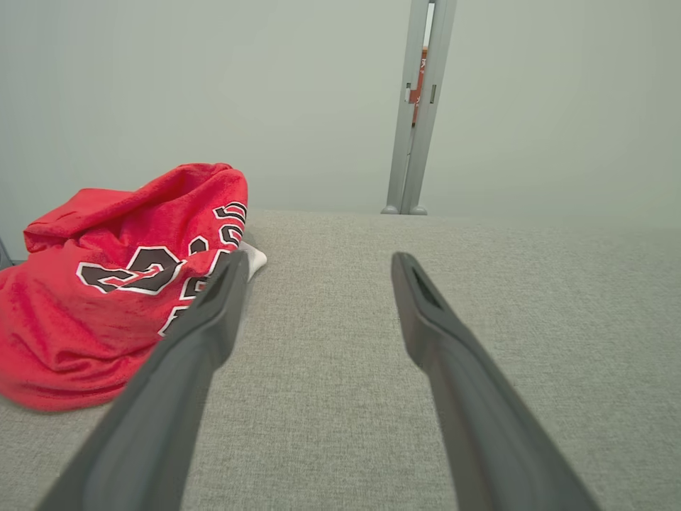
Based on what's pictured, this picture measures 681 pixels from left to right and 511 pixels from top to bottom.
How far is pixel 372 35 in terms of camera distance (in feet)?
2.017

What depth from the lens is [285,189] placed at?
2.493ft

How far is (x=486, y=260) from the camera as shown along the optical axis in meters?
0.371

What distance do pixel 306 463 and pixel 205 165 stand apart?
246 mm

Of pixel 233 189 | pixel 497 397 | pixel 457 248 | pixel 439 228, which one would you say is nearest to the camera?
pixel 497 397

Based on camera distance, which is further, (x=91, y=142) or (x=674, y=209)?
(x=674, y=209)

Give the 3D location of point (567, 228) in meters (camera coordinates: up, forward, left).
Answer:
(0.035, 0.462, -0.289)

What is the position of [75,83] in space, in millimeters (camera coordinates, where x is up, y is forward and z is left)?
(341, 614, 522)

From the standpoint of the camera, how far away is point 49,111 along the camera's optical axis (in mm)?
636

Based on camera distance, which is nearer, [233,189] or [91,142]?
[233,189]

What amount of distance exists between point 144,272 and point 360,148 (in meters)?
0.556

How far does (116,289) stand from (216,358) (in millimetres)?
173

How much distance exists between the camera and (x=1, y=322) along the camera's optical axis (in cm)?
20.3

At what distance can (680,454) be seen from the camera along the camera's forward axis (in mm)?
212

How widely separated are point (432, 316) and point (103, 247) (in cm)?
28.5

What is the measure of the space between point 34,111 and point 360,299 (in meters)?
0.801

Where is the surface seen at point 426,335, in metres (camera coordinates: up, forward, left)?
(-0.018, 0.080, -0.019)

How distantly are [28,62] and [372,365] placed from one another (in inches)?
33.20

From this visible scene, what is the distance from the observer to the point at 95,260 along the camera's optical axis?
236 mm

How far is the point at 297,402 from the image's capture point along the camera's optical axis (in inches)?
8.77

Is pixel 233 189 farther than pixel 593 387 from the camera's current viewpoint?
Yes

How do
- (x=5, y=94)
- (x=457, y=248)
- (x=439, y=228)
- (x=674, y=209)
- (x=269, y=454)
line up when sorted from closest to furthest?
(x=269, y=454) < (x=457, y=248) < (x=439, y=228) < (x=5, y=94) < (x=674, y=209)

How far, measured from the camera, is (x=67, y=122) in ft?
2.133
